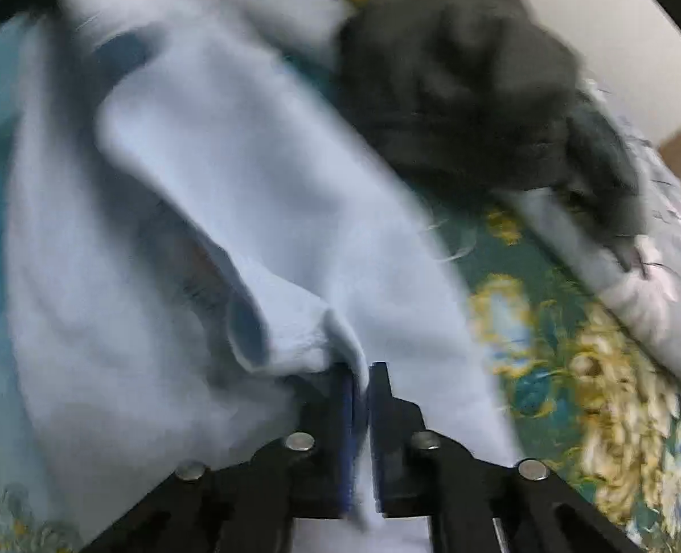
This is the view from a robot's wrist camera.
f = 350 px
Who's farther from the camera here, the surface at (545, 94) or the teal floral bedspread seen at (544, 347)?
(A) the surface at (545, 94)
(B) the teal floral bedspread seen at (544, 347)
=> B
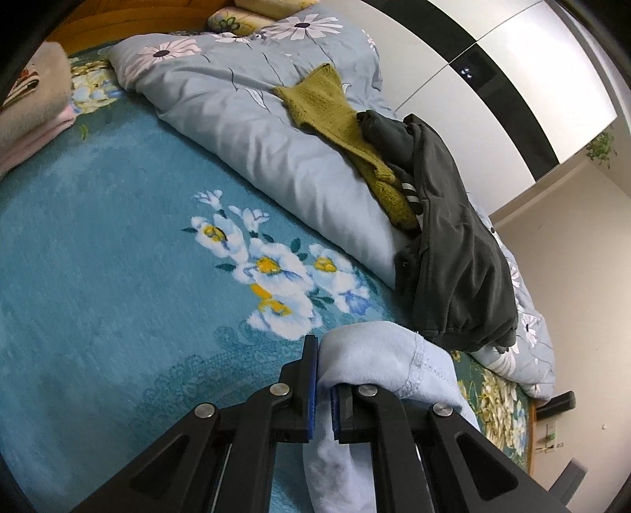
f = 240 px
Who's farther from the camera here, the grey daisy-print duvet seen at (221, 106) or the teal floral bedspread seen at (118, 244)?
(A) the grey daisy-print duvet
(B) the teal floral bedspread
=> A
